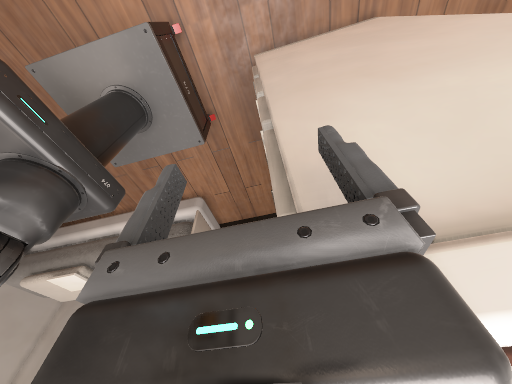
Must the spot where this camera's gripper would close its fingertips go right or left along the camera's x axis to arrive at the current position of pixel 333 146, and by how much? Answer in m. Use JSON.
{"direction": "right", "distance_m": 0.054}

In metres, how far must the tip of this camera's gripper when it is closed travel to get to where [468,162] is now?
0.190

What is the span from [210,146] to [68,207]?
93.1 centimetres

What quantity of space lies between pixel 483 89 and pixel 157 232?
39.4 centimetres

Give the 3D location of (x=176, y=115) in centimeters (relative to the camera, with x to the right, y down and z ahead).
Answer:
(-34.6, -33.3, 84.0)

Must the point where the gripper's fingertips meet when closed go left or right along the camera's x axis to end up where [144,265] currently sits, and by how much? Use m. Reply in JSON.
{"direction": "left", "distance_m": 0.033}

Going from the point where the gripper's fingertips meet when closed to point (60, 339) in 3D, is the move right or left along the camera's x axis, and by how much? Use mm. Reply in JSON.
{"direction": "left", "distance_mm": 49}

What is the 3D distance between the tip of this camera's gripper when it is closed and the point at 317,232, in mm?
103

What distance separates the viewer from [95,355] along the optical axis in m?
0.050

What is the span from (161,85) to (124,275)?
2.915ft

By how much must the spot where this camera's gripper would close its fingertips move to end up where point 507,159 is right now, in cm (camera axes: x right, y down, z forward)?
(21.3, 0.1, 0.6)

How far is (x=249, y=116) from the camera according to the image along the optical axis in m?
1.156

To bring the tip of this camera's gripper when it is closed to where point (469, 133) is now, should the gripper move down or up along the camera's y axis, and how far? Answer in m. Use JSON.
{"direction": "up", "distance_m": 0.030}

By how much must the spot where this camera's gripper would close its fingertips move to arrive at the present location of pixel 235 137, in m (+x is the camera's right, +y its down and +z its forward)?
(-0.124, -0.323, 1.088)

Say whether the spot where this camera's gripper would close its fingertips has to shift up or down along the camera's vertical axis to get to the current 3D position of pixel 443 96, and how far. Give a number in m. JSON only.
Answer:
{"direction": "up", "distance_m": 0.097}

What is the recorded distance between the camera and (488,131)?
18.6cm

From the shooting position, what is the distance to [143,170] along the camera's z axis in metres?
1.372

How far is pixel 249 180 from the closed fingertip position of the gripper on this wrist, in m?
1.328

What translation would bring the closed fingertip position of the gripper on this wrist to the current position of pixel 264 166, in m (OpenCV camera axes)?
(0.069, -0.157, 1.247)

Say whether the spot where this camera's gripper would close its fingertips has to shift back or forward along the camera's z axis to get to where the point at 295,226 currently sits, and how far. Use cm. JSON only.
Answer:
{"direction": "back", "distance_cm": 8.7}
